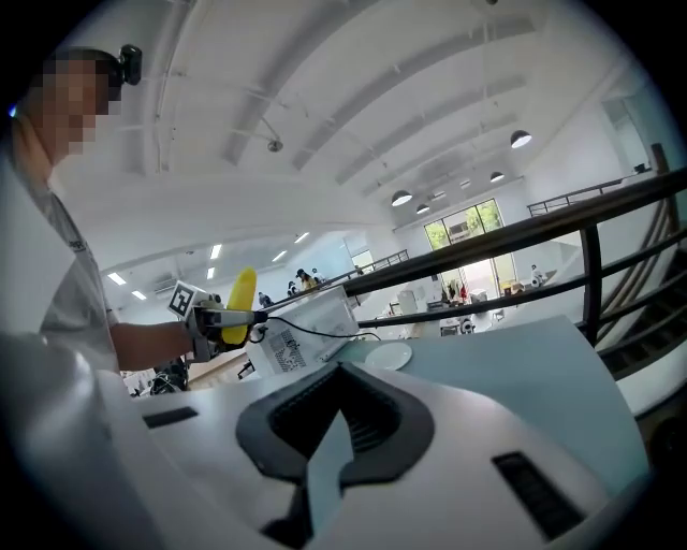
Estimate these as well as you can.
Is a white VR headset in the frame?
no

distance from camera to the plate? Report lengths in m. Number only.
0.47

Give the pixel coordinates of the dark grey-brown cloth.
can't see any dark grey-brown cloth

